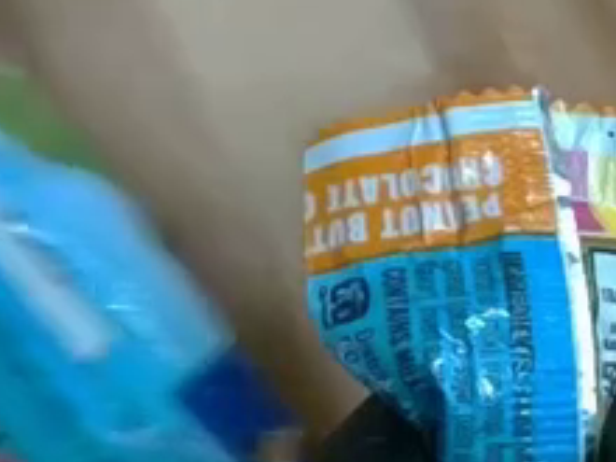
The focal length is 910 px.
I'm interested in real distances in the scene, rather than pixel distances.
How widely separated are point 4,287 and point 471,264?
0.226 feet

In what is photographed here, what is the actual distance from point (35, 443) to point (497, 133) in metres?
0.080

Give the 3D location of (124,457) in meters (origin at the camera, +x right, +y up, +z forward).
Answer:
(-0.024, -0.030, 0.125)

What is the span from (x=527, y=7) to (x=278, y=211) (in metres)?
0.044

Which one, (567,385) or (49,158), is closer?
(567,385)

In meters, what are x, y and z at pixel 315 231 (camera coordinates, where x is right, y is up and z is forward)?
(0.001, 0.000, 0.089)

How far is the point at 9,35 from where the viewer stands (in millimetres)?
136

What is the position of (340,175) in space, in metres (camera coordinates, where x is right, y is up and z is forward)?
(0.003, 0.005, 0.089)

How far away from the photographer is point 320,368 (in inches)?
5.32

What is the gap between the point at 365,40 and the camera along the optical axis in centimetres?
12.1

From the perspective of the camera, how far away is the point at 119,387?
12.3 cm

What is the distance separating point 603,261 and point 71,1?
0.084 meters

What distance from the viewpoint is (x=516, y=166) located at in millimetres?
83

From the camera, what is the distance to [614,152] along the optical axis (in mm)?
86

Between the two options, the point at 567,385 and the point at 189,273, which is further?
the point at 189,273

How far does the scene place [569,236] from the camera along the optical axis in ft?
0.265

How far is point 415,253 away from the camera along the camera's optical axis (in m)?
0.082

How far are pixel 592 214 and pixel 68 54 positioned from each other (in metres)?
0.082

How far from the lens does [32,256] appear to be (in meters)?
0.124

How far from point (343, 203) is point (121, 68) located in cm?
5.7

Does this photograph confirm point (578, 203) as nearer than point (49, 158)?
Yes
